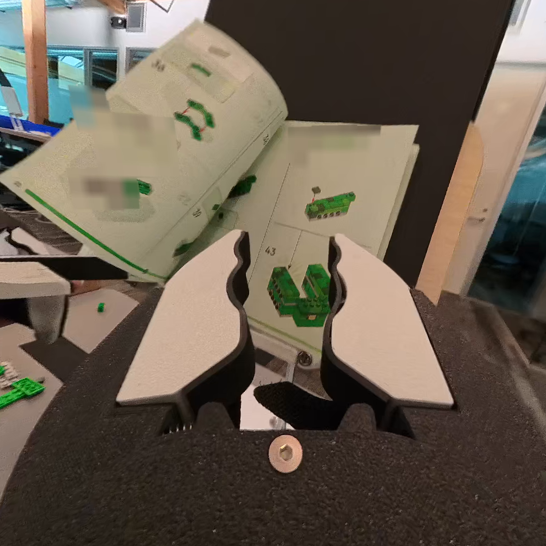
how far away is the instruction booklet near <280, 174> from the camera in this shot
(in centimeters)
The depth is 25.2 cm.
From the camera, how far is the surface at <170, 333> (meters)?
Maybe 0.079 m.
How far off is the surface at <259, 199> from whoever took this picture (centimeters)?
Estimated at 25.7 cm.
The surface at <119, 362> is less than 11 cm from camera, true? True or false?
true
